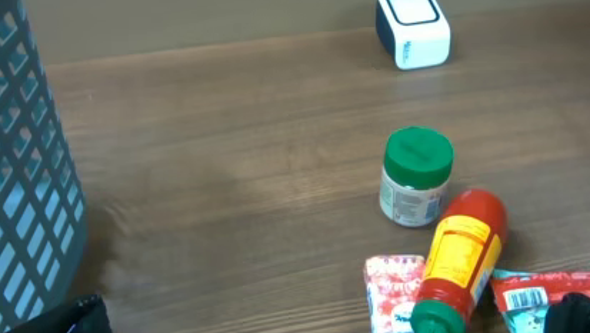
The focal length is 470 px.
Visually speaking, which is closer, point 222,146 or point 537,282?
point 537,282

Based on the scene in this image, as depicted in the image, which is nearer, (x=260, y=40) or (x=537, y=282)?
(x=537, y=282)

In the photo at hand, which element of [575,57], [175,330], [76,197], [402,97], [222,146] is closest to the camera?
[175,330]

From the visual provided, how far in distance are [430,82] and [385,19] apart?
4.69 inches

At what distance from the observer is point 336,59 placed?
2.369 feet

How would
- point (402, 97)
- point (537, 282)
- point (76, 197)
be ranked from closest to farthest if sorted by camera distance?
point (537, 282)
point (76, 197)
point (402, 97)

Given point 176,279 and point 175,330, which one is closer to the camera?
point 175,330

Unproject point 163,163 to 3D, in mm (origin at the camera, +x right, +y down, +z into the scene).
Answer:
(-155, -4, 569)

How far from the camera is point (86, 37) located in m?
0.741

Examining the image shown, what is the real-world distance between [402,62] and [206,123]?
300 mm

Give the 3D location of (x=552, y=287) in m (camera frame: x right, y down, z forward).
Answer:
(0.215, 0.102, 0.372)

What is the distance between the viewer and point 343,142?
57.8 cm

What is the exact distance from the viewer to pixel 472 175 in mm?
522

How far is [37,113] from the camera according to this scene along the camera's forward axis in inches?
14.37

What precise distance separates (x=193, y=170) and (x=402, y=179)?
0.252 m

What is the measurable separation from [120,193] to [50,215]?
14.9cm

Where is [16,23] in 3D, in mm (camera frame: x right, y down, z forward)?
(-192, -99, 334)

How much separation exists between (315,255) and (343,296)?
0.053 metres

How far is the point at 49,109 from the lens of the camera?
38.4cm

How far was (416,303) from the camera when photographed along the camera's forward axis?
1.158 ft

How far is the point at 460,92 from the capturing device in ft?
2.106

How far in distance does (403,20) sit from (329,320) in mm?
456

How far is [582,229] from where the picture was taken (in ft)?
1.494
